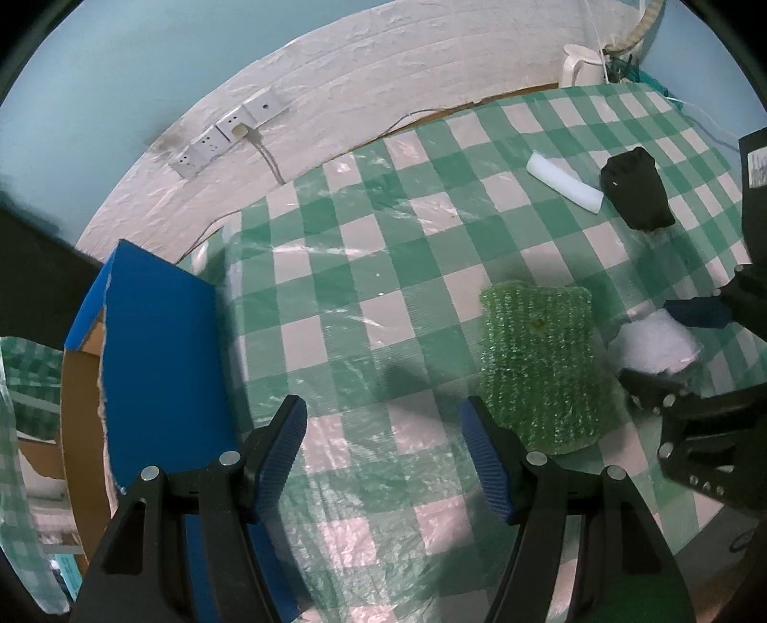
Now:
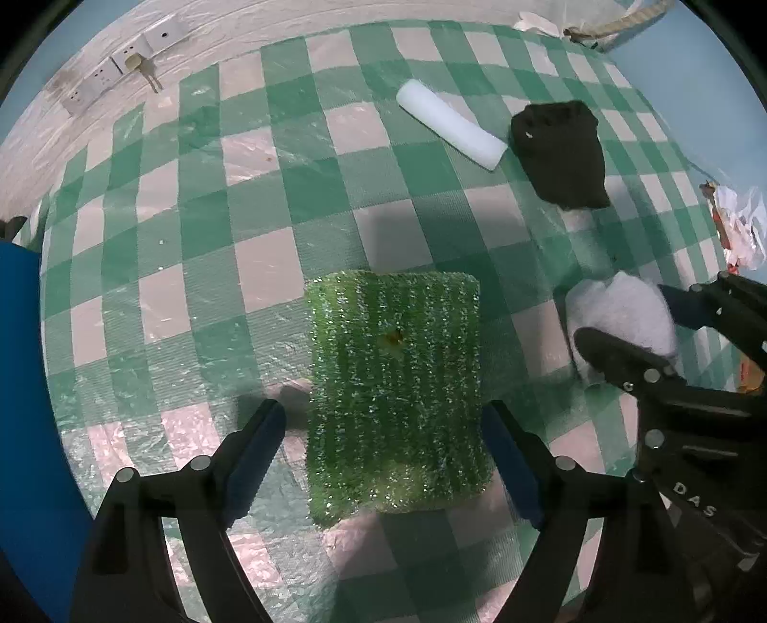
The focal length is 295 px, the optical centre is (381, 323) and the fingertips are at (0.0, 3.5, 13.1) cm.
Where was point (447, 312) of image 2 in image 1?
[571, 309]
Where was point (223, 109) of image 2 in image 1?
[401, 177]
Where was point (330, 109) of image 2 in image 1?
[484, 179]
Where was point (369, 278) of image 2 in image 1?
[524, 286]
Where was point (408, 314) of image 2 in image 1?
[547, 311]
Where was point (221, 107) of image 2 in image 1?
[399, 175]
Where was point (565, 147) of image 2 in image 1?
[638, 186]
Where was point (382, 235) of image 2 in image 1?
[540, 265]
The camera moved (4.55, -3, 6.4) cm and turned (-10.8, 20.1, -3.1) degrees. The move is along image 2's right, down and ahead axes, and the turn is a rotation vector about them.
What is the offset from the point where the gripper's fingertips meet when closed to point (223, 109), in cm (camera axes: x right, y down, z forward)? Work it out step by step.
Same point in image 1: (401, 177)
Lens distortion: too large to triangulate
Estimated depth ≈ 11.8 cm
Right of the camera ≈ -9.1 cm
Down from the camera ≈ -12.3 cm
Offset = (right, down, depth) − fingertips = (-9.1, -12.3, 11.8) − (0.0, 3.5, 13.1) = (-9.1, -15.8, -1.3) cm
Between the fingers? no
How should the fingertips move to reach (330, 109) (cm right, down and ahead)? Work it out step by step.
Same point in image 1: (484, 179)
Lens distortion: too large to triangulate
Estimated depth ≈ 12.8 cm
Right of the camera ≈ -2.8 cm
Down from the camera ≈ -11.6 cm
Offset = (right, down, depth) − fingertips = (-2.8, -11.6, 12.8) − (0.0, 3.5, 13.1) = (-2.8, -15.1, -0.3) cm
Between the fingers? no
